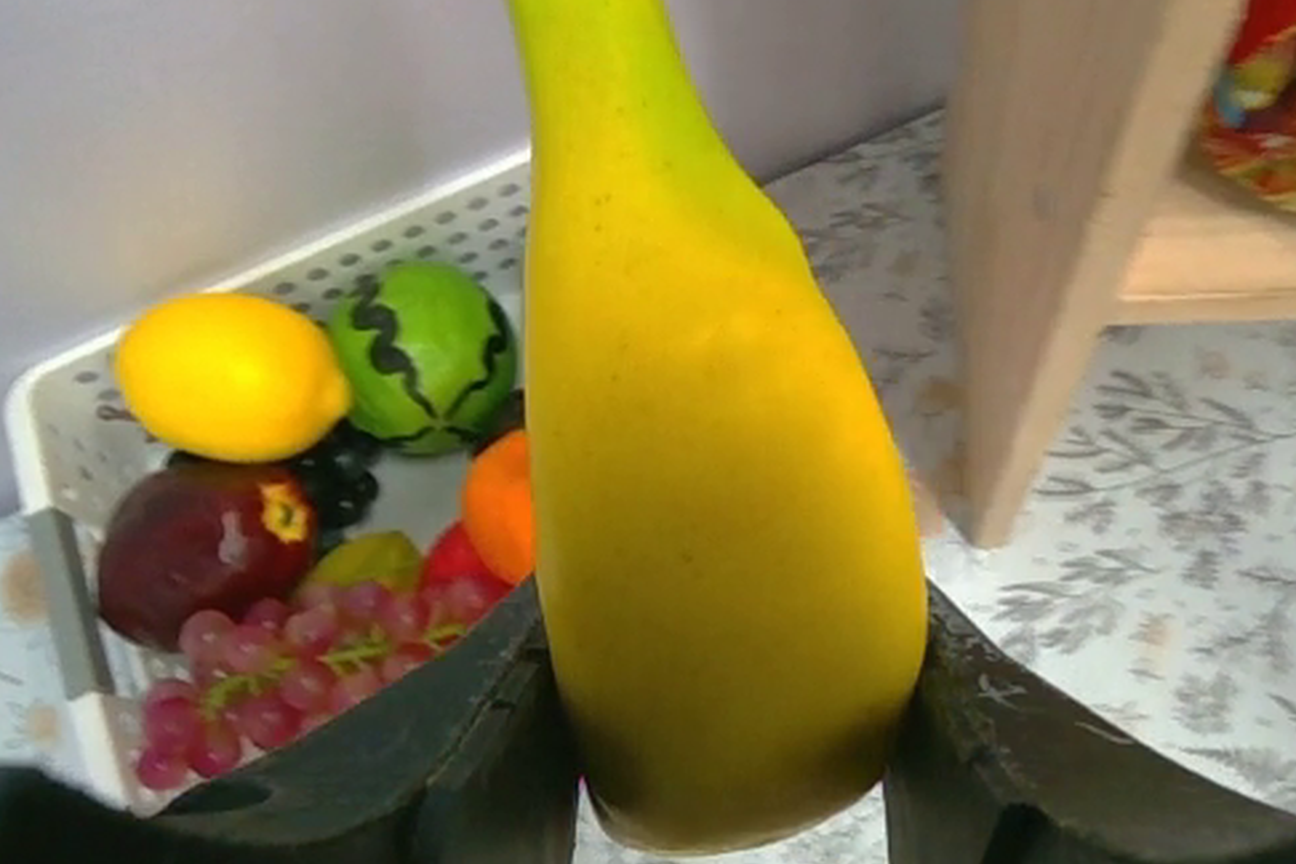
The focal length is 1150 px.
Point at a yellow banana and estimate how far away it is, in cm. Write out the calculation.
Pixel: (694, 401)
Edges: (525, 367), (836, 315)
Apparent span = sqrt((836 - 525)^2 + (367 - 315)^2) = 315 px
Real span ≈ 2.5 cm
Distance = focal length * real span / apparent span = 1150 * 2.5 / 315 = 9.1 cm
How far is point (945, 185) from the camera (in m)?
0.56
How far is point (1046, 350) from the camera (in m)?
0.32
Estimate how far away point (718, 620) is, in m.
0.09
